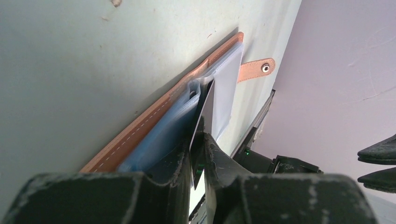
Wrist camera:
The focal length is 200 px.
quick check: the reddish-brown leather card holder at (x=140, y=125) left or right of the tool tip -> left
